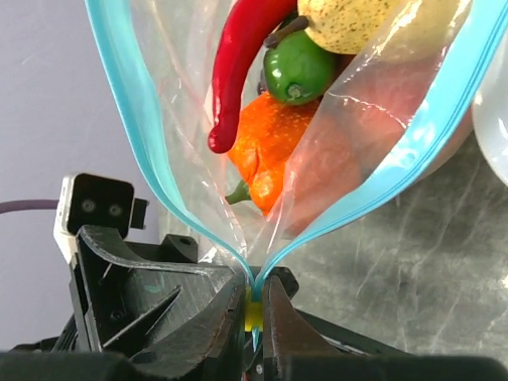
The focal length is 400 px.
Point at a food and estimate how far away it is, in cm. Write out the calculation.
Location: (299, 69)
Opposite edges: (269, 50), (324, 91)
Span in the image = √((324 - 269)² + (91 - 50)²) = 69 px
True span ≈ 3.1 cm
Distance = focal length × true span / span in the image = 400 × 3.1 / 69 = 18.0 cm
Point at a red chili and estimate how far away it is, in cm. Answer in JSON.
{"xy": [253, 18], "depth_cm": 16.2}
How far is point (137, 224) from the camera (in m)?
0.286
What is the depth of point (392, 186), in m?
0.134
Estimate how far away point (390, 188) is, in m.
0.135
